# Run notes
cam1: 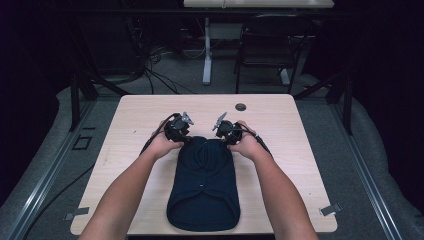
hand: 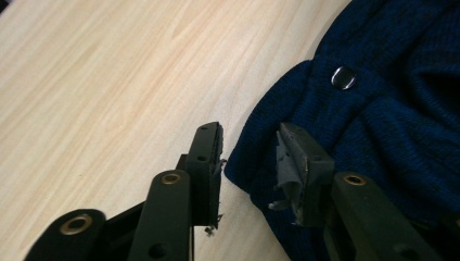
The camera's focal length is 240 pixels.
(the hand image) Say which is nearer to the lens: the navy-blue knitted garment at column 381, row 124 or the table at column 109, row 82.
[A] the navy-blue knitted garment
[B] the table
[A]

